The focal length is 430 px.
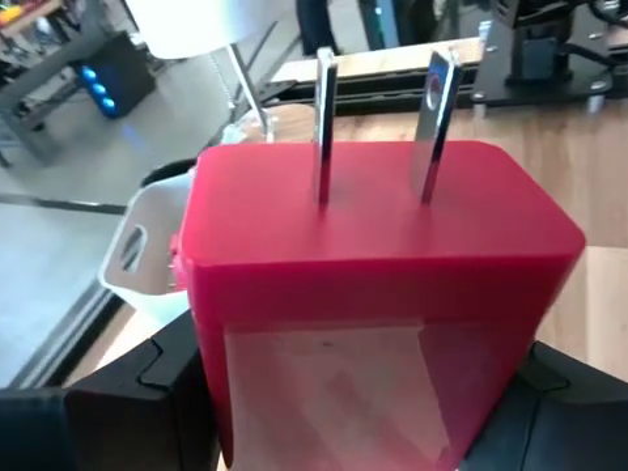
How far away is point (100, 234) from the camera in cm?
223.9

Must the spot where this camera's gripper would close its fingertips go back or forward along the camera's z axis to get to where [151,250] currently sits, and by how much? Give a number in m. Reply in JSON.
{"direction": "forward", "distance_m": 0.312}

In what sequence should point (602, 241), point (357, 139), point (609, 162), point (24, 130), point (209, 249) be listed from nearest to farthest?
point (209, 249), point (602, 241), point (609, 162), point (357, 139), point (24, 130)

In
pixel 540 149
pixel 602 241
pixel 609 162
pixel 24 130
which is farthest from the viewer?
pixel 24 130

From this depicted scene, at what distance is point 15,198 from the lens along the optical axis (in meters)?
2.906

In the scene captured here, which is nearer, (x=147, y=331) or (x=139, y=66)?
(x=147, y=331)

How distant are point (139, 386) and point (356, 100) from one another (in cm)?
55.0

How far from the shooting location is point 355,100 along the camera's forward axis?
564 mm

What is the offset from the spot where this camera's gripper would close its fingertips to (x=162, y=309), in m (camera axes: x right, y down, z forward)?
(-0.137, 0.044, 0.252)

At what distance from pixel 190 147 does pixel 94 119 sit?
54.52 inches

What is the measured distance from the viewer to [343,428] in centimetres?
6.3

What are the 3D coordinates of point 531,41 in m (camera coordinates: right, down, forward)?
(0.216, -0.194, 0.430)

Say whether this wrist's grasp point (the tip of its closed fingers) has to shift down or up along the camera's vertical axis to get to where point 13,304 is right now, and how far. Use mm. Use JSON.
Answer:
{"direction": "down", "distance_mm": 322}

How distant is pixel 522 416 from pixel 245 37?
0.387 metres

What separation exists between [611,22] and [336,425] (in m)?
0.559

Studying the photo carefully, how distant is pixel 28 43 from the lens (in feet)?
9.806

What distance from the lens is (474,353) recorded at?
0.055 metres

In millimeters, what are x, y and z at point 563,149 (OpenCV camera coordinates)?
(236, -81, 412)

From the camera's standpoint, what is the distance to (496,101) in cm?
46.0

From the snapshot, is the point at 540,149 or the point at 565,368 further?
the point at 540,149

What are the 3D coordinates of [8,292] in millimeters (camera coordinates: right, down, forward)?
(-1587, 295, 2106)

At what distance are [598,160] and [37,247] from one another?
8.789 feet

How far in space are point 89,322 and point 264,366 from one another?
43.3cm

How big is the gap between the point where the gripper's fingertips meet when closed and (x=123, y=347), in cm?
36.0

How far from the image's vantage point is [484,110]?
472mm

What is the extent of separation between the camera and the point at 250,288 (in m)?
0.045

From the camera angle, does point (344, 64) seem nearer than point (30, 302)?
Yes
